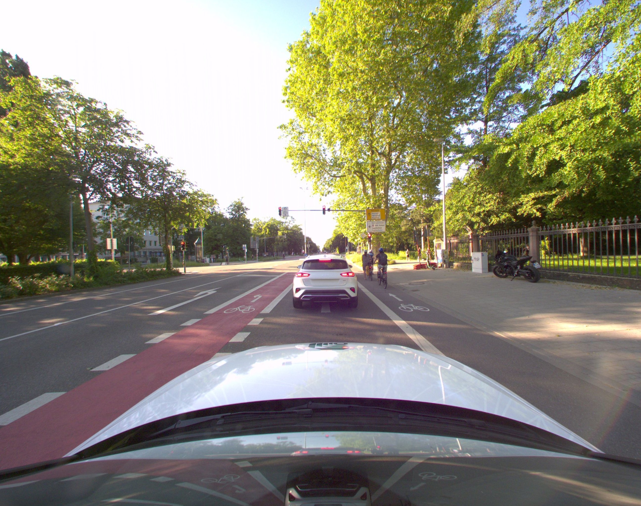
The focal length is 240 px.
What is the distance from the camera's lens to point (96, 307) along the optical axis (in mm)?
7514

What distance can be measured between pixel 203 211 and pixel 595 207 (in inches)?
1371

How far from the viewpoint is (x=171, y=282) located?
14.8 m

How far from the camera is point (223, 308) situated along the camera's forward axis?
270 inches

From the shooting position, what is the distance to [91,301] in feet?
29.4

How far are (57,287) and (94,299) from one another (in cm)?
501

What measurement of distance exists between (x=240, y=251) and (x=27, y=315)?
57278mm

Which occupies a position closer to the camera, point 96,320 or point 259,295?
point 96,320

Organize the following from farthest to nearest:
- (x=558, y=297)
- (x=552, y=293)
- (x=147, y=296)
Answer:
(x=147, y=296) → (x=552, y=293) → (x=558, y=297)

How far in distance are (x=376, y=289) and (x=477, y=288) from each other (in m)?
3.57

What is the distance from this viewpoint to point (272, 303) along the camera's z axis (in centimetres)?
735

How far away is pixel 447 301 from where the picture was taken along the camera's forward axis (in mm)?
7222

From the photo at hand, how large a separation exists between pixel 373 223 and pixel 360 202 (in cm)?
254

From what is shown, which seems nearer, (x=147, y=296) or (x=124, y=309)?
(x=124, y=309)

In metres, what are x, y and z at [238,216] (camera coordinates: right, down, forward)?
(-22.87, -9.14, 63.06)

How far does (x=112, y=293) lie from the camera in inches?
430

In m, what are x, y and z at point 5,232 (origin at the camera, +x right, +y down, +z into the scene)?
(-20.77, -1.25, 15.60)

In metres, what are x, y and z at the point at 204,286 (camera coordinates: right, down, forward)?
(-5.92, 1.68, 11.76)

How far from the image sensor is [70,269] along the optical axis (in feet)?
59.0

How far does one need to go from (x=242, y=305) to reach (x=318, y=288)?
2562 millimetres

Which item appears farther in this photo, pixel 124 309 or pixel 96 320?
pixel 124 309

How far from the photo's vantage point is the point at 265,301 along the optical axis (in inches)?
302

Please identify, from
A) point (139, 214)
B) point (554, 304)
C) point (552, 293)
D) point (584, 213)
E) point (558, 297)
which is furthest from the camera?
point (584, 213)
